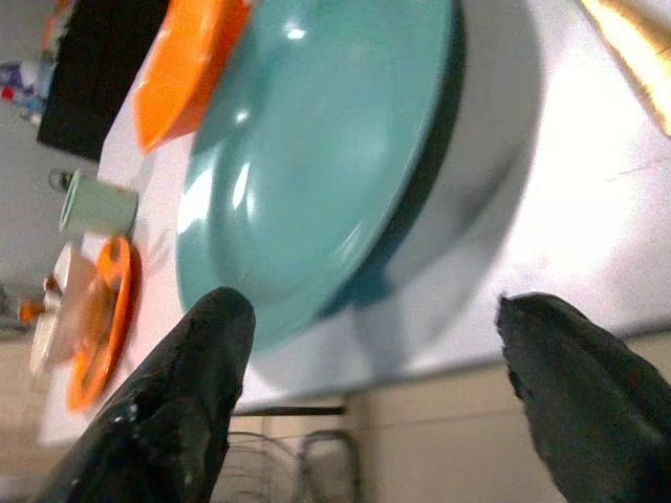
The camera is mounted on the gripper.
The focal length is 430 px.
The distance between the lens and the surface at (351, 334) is 18.5 cm.
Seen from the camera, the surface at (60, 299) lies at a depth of 46.5 cm.
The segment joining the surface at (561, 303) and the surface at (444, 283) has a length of 6.8 cm.
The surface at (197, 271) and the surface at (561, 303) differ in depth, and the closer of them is the surface at (561, 303).
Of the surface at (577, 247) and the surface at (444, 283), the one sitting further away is the surface at (444, 283).
